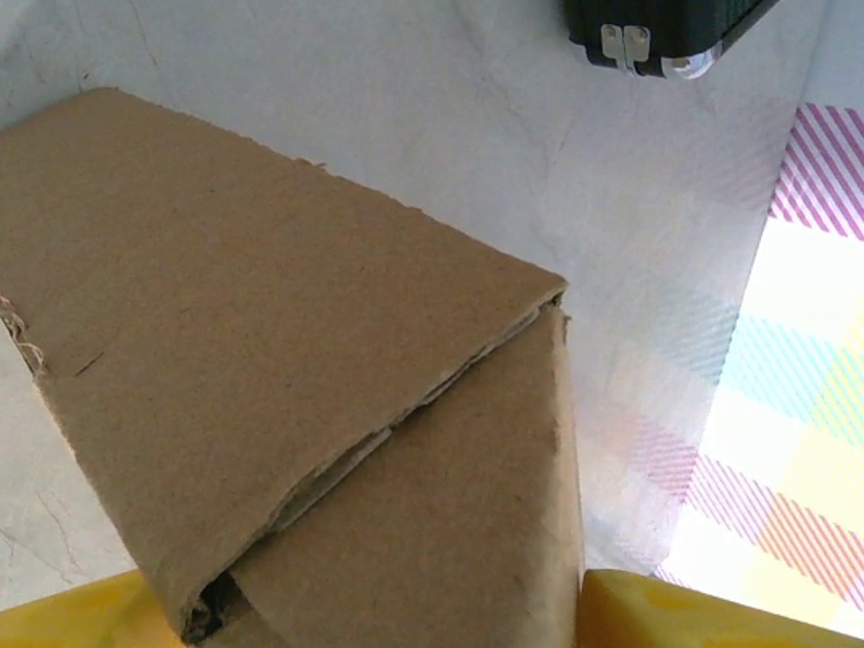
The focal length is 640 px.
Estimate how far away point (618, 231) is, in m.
0.374
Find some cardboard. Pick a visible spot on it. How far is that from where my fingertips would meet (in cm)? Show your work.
Where the fingertips would meet: at (380, 604), depth ≈ 9.3 cm
Cardboard: at (303, 386), depth ≈ 8.1 cm
Forward = object depth - fingertip depth = 8.1 - 9.3 = -1.2 cm
Right of the fingertips ≈ -1.0 cm
Down from the fingertips ≈ -3.2 cm
Distance = √(forward² + right² + down²) = √((-1.2)² + (-1.0)² + (-3.2)²) = 3.6 cm
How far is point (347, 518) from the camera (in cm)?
7.1
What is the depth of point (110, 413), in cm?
8.5
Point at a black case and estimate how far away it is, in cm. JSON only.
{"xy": [647, 24], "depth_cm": 23.2}
